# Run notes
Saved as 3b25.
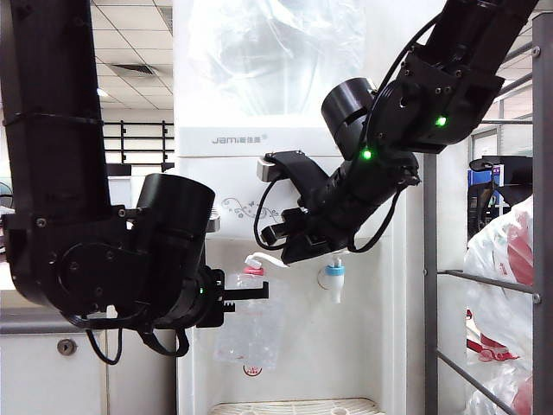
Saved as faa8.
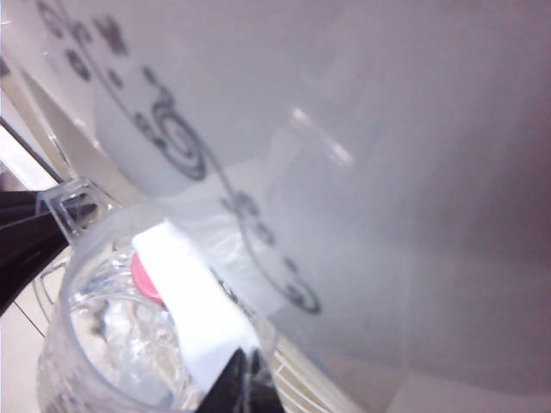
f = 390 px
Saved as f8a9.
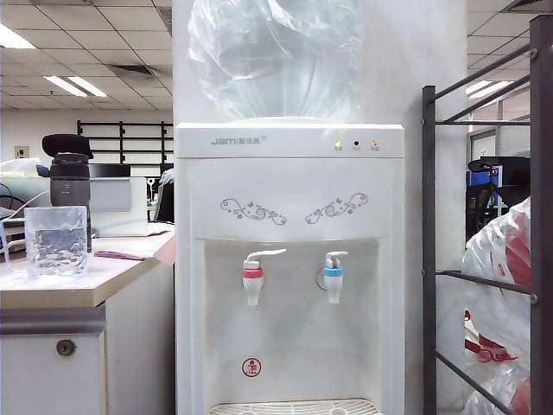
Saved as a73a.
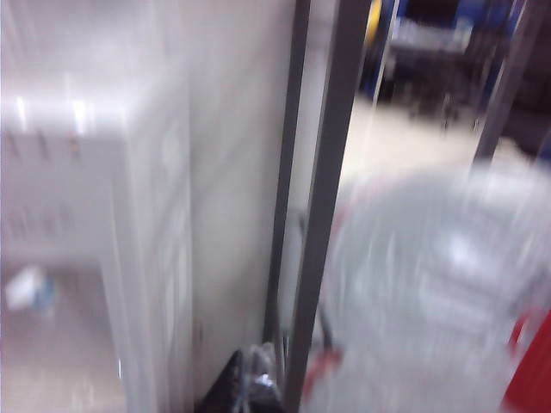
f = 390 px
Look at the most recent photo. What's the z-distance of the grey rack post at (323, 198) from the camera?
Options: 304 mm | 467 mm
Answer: 304 mm
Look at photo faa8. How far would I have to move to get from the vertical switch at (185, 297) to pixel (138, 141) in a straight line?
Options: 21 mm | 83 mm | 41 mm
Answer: 41 mm
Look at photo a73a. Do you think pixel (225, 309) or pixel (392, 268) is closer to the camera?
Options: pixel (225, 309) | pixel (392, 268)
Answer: pixel (392, 268)
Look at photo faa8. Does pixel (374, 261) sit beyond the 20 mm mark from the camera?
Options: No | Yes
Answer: Yes
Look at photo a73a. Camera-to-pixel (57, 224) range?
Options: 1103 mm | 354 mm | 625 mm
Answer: 354 mm
